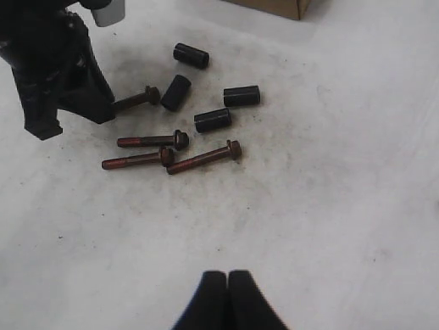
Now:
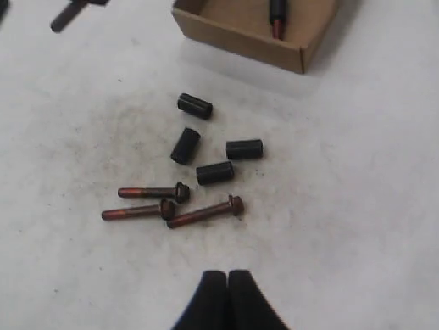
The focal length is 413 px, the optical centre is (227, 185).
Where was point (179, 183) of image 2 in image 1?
[177, 131]
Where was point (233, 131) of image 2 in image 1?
[230, 78]
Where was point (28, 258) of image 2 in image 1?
[30, 208]
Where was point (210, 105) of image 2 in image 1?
[206, 54]
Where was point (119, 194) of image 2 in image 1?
[118, 144]
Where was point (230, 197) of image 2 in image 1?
[229, 142]
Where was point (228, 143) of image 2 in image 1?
[225, 91]
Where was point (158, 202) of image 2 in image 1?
[157, 150]
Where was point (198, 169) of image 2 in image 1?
[196, 116]
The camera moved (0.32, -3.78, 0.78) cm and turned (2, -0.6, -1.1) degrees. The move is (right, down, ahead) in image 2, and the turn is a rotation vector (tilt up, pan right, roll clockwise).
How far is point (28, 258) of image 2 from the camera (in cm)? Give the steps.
Match in image 1: (30, 208)
Lens distortion: small
Corrected for the turn = (30, 208) rotated by (-2, 0.6, 1.1) degrees = (34, 219)
Shift in y = 219 − 258 = -39 px
Pixels from centre = 219 − 185 = 34 px
Depth = (focal length × move down − pixels from centre × move ahead) ÷ shift = (413 × (-3.78) − 34 × 0.78) ÷ (-39) = (-1561.14 − 26.52) ÷ (-39) = -1587.66 ÷ (-39) = 40.7 cm
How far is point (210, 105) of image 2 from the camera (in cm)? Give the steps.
Match in image 1: (206, 54)
Lens distortion: small
Corrected for the turn = (206, 54) rotated by (-2, 0.6, 1.1) degrees = (213, 69)
Shift in y = 69 − 105 = -36 px
Pixels from centre = 69 − 185 = -116 px
Depth = (focal length × move down − pixels from centre × move ahead) ÷ shift = (413 × (-3.78) − (-116) × 0.78) ÷ (-36) = (-1561.14 − (-90.48)) ÷ (-36) = -1470.66 ÷ (-36) = 40.9 cm
